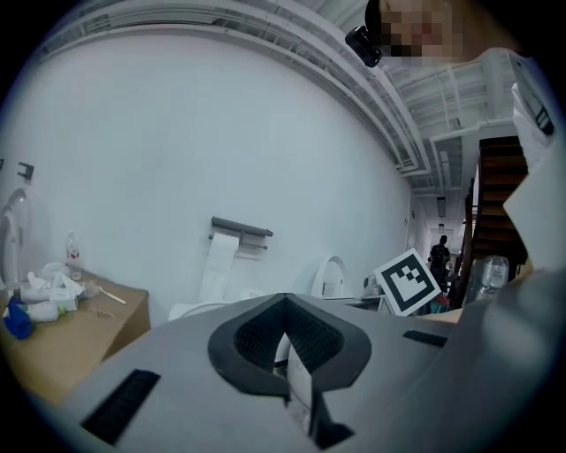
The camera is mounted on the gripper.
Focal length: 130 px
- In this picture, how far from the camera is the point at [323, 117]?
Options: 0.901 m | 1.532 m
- 0.901 m
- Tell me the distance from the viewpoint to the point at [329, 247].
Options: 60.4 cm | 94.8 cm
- 94.8 cm
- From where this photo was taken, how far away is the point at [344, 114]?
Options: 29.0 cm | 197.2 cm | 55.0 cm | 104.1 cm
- 104.1 cm
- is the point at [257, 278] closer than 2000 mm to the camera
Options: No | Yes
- Yes
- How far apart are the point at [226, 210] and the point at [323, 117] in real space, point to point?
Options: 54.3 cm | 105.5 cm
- 105.5 cm
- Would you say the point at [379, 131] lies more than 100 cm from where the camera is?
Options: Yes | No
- Yes
